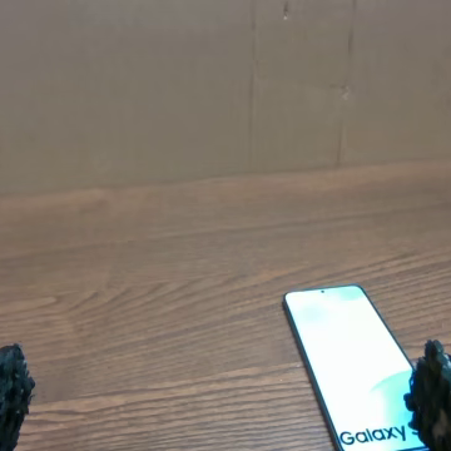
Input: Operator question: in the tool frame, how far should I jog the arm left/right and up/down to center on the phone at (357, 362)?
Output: You'd move 9.6 cm right and 15.2 cm down.
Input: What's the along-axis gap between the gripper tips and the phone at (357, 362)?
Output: Still 15.6 cm.
